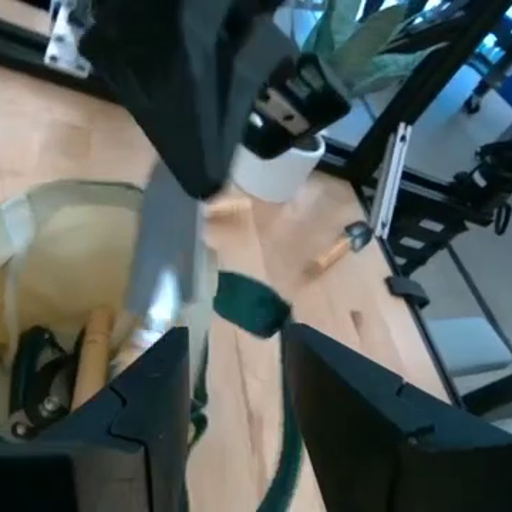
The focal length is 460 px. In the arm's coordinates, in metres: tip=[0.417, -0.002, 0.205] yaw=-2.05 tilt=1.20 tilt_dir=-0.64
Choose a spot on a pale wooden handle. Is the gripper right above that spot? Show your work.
Pale wooden handle: pixel (334, 253)
Where the gripper would land: below the picture
Offset right in the picture ≈ 0.231 m
Offset up in the picture ≈ 0.308 m
Picture right, in the arm's axes = (cos(yaw), sin(yaw)) = (cos(-2.05), sin(-2.05)) = (-0.461, -0.887)
Picture up, in the arm's axes = (-sin(yaw), cos(yaw)) = (0.887, -0.461)
Move = offset right × picture right + offset up × picture up = 0.231 × (-0.461, -0.887) + 0.308 × (0.887, -0.461) = (0.167, -0.347) m
New position = tip + move = (0.417, -0.002) + (0.167, -0.347) = (0.584, -0.349) m
Length of the move = √(0.167² + (-0.347)²) = 0.385 m
Lined up (within 0.02 m)? 0.385 ≥ 0.02, so no
